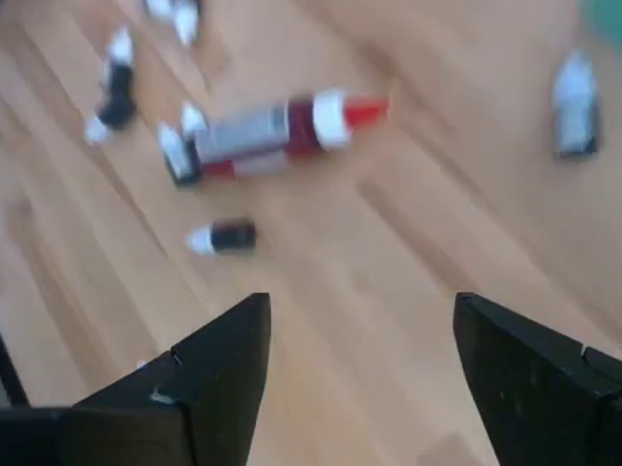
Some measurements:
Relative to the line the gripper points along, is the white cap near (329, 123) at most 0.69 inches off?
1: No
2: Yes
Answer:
1: No
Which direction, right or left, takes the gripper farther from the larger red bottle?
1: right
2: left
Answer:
1: right
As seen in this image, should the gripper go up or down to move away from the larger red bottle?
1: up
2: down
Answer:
2: down
